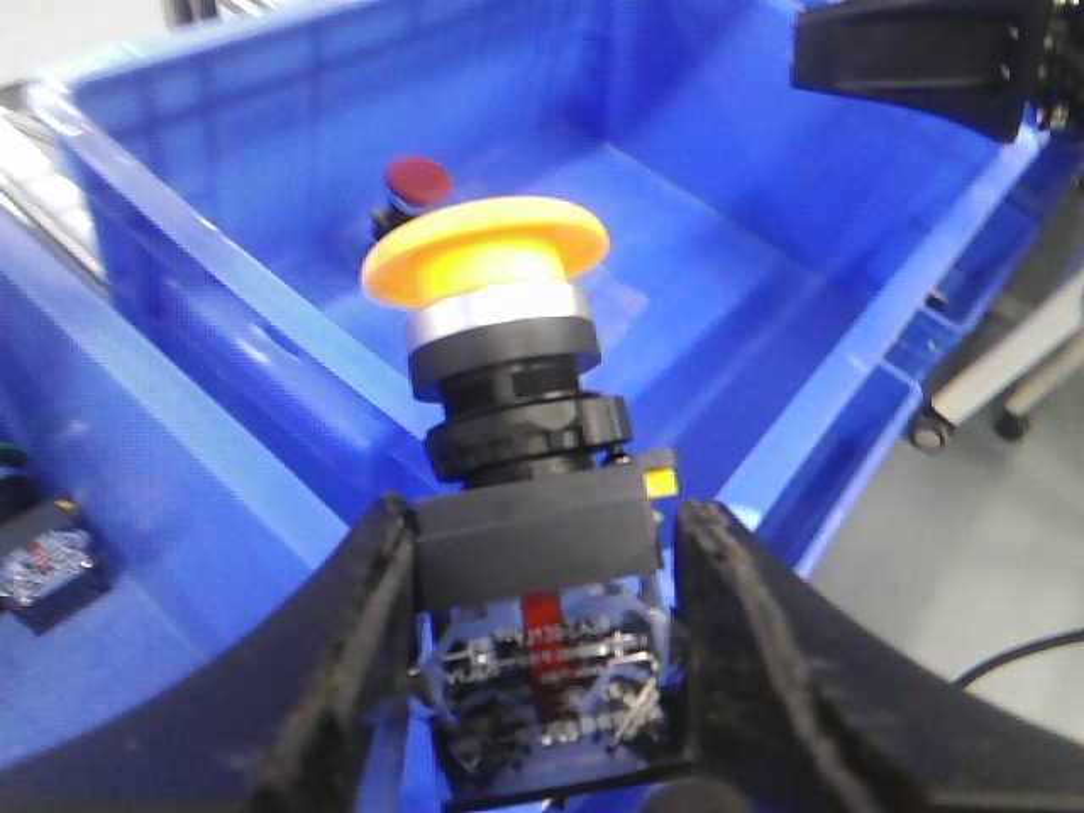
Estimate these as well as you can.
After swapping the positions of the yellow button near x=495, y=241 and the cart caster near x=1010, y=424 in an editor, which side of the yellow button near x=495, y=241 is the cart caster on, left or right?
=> Left.
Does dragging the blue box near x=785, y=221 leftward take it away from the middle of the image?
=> No.
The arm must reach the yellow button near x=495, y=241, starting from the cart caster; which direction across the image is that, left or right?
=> Left.
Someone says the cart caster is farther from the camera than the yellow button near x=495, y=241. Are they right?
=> Yes.
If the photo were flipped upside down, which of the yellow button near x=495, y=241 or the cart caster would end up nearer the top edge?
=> The cart caster.
